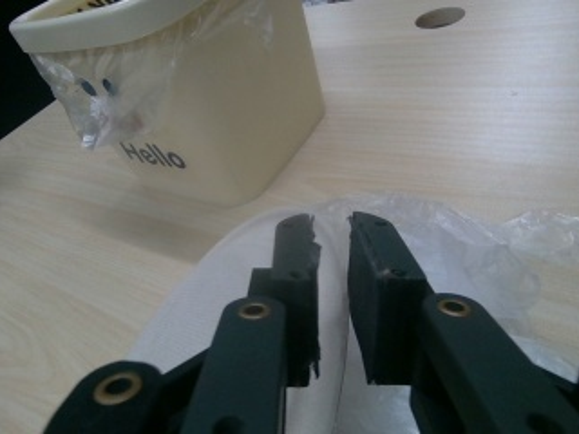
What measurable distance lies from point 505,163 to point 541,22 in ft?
0.633

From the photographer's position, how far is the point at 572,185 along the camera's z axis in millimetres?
216

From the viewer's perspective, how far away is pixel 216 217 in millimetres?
293

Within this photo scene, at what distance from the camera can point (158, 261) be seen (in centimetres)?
27.9

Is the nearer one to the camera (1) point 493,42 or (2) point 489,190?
(2) point 489,190

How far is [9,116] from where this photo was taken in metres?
0.844

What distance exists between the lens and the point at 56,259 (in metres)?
0.320

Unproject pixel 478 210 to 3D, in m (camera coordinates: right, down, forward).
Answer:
(0.108, -0.004, 0.224)

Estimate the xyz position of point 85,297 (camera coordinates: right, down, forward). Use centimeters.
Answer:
(-14.3, 5.7, 27.8)

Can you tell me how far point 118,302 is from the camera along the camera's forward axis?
26.3 centimetres

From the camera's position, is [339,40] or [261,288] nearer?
[261,288]

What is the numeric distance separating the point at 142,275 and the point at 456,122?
0.250m

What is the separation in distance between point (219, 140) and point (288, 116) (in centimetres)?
6.8

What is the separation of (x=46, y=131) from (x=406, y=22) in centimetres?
48.0

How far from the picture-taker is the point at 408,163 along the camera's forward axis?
269mm

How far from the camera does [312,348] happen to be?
3.09 inches

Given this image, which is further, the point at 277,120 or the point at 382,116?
the point at 382,116
